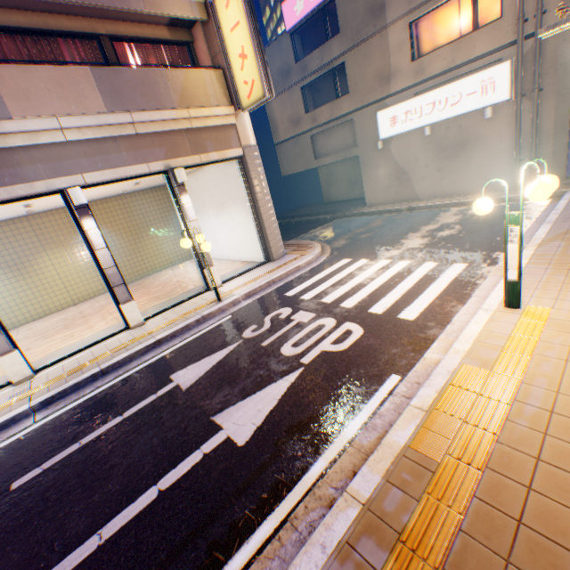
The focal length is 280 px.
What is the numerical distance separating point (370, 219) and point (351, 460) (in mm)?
14520

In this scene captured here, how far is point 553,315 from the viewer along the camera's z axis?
4559 millimetres

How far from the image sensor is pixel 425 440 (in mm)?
3184

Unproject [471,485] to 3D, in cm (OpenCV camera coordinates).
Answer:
(174, 188, 266)

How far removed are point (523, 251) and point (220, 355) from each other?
25.2 ft

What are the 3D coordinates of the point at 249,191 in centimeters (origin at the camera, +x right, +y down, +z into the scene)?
(-139, -371, 1126)

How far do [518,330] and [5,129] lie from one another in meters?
11.0

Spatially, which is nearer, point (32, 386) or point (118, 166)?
point (32, 386)

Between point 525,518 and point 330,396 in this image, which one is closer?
point 525,518

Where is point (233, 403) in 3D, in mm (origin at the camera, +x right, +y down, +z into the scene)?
(-875, 2017, 4871)

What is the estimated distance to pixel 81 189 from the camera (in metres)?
7.36

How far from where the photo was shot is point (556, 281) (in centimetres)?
541

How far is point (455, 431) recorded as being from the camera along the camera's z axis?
3195mm

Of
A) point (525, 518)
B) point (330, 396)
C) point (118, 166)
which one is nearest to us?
point (525, 518)

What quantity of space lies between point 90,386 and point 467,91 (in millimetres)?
18077

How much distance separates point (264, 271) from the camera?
11086mm

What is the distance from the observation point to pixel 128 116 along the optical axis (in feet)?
26.1

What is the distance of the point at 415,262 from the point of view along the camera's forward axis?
862 cm

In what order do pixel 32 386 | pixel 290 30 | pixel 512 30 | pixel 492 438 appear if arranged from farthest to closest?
1. pixel 290 30
2. pixel 512 30
3. pixel 32 386
4. pixel 492 438

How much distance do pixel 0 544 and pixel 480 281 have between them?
30.2ft

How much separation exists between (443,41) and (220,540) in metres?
19.4

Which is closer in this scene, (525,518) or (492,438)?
(525,518)

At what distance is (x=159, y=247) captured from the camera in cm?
1611
